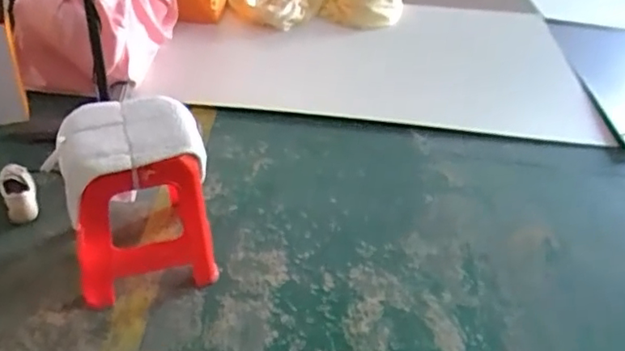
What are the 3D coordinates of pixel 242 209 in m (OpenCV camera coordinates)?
(-0.246, 0.121, 2.034)

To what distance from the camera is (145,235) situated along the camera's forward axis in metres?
1.886

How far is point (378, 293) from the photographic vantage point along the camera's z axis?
1.698m

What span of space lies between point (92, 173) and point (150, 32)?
4.982 ft

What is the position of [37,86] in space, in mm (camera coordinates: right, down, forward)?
(-1037, -338, 2186)

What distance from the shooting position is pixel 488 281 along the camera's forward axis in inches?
69.89

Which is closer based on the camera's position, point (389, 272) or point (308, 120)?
point (389, 272)

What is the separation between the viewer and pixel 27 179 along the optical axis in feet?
6.032

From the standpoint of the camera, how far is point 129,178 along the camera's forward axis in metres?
1.374

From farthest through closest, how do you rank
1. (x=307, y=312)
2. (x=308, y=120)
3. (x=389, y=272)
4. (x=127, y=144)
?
(x=308, y=120) > (x=389, y=272) > (x=307, y=312) > (x=127, y=144)

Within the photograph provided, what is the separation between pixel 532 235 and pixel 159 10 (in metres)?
1.808

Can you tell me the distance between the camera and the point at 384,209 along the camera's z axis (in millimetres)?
2042

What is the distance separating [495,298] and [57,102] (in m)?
1.796

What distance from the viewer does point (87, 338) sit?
148.3cm

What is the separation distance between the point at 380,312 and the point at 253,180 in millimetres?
787

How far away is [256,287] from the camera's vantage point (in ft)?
5.468

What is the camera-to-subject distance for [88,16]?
2.032 metres

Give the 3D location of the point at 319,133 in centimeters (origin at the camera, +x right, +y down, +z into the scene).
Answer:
(2.7, -16.4, 227.2)

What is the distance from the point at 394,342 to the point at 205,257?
1.838 feet

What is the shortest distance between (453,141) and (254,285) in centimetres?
105.0

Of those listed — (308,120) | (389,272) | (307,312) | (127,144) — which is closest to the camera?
(127,144)

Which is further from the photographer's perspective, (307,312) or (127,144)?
(307,312)

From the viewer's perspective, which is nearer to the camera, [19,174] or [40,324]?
[40,324]
